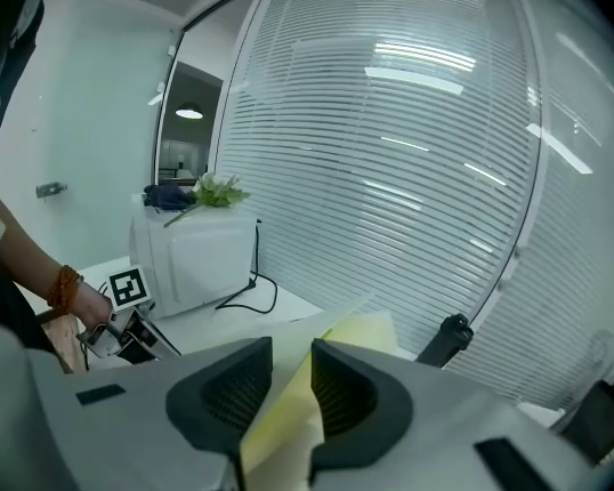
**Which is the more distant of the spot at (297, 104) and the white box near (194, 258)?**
The spot at (297, 104)

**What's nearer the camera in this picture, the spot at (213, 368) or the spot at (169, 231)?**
The spot at (213, 368)

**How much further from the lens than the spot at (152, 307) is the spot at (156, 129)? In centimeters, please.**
67.2 cm

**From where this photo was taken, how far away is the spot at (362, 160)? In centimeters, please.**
45.5 cm

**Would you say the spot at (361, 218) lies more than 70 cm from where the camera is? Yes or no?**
No

